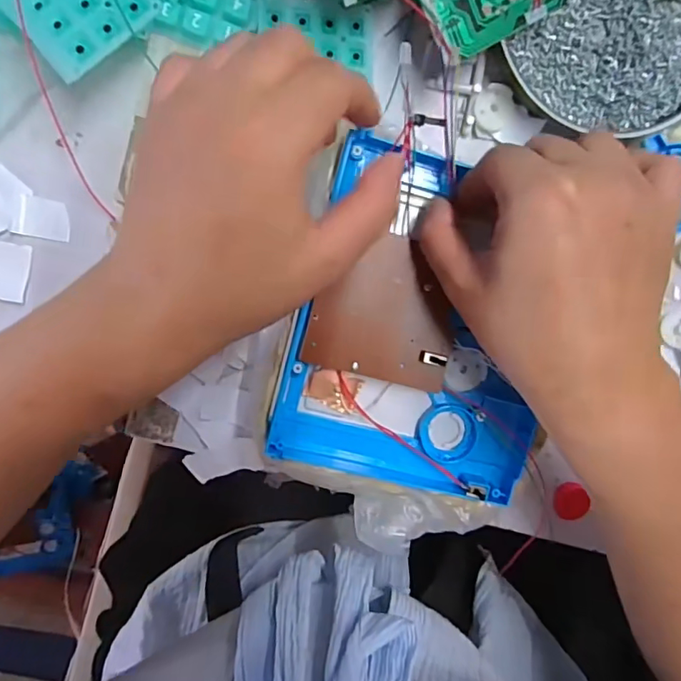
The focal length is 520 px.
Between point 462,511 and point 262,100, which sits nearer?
point 262,100

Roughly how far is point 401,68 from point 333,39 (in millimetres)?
39

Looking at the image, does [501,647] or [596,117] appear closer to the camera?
[596,117]

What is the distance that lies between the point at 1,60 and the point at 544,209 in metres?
0.262

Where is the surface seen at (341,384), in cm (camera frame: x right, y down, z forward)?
(0.1, 2.2, 27.0)

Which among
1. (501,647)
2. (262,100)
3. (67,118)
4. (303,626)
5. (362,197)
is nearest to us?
(262,100)

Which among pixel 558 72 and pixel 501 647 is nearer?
pixel 558 72

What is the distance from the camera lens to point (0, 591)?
2.912ft

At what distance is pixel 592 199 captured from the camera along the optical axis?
0.608 feet

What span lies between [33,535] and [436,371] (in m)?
0.936

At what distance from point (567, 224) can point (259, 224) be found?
10.9 cm

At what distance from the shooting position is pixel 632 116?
0.914ft

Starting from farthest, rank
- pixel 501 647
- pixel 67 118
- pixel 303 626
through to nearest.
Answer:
pixel 501 647, pixel 67 118, pixel 303 626

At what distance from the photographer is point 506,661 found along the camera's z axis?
335 millimetres

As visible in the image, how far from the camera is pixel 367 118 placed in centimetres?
22.1

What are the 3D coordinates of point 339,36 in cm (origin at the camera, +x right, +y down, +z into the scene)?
(0.0, -16.0, 27.1)

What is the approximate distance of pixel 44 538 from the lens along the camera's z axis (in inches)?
36.55

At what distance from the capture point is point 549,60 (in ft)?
0.929

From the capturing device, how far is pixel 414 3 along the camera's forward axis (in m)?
0.247

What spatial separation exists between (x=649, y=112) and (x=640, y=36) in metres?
0.042

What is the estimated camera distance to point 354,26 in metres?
0.271

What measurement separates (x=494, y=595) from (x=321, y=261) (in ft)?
0.938

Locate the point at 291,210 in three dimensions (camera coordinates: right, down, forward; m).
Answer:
(-0.017, -0.046, 0.184)
